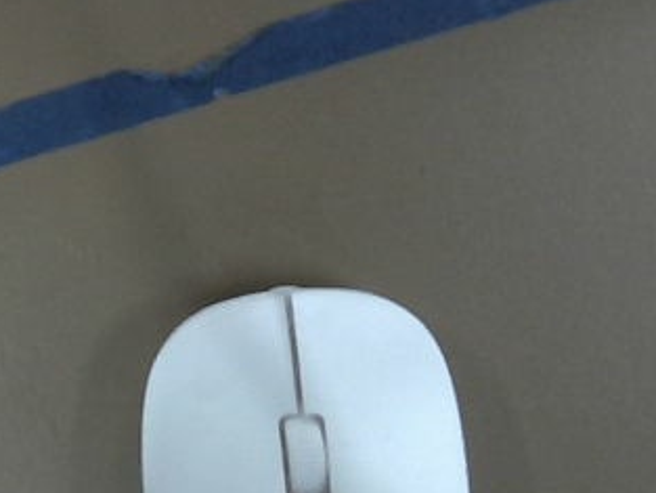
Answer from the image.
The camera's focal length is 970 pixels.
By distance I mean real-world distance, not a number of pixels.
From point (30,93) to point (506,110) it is three inches.
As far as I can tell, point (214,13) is seven inches from the camera.
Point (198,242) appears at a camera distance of seven inches.
